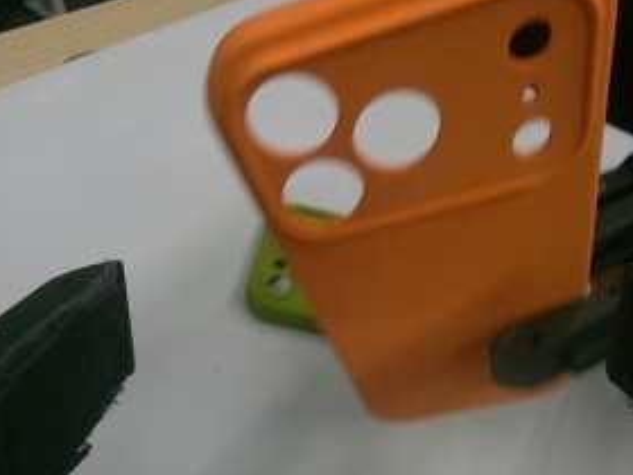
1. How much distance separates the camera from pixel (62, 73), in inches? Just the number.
13.8
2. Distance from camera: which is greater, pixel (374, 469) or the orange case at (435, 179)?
pixel (374, 469)
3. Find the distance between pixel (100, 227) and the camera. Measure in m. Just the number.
0.265
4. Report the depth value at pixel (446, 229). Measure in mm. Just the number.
116
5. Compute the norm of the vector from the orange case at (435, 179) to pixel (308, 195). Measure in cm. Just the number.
20.3
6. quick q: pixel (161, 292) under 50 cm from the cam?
Yes.
